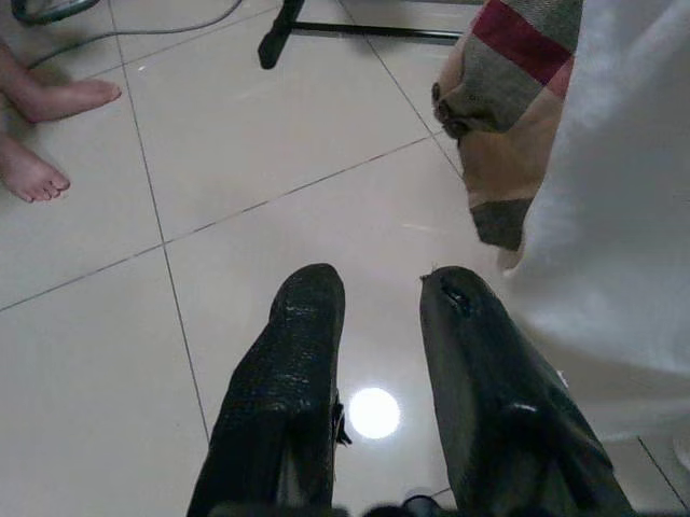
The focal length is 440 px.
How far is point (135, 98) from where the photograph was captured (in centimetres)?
108.1

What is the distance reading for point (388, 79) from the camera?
1013 mm

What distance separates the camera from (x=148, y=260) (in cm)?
88.3

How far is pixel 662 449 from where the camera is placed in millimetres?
633

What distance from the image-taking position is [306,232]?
866 millimetres

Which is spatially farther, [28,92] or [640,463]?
[28,92]

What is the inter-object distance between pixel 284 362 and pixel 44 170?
1.145m

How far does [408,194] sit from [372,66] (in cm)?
37.1

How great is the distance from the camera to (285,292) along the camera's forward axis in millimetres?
83

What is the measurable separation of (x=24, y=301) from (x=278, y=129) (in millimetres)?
633

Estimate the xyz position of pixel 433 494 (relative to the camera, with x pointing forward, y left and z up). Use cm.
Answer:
(64.7, -12.9, -35.5)

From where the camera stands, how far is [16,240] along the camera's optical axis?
938 millimetres

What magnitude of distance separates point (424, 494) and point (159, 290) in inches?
23.64

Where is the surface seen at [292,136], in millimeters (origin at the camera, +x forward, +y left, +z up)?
(971, 122, 271)

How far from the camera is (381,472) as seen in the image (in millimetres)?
667

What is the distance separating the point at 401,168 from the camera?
90.5 centimetres

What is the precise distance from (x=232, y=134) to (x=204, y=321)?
43.8 centimetres

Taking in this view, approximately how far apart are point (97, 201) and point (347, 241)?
569 millimetres

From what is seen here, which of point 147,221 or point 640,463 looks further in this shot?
point 147,221

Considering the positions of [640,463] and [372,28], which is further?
[372,28]

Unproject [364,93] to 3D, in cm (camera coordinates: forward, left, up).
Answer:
(100.2, -4.0, 37.9)
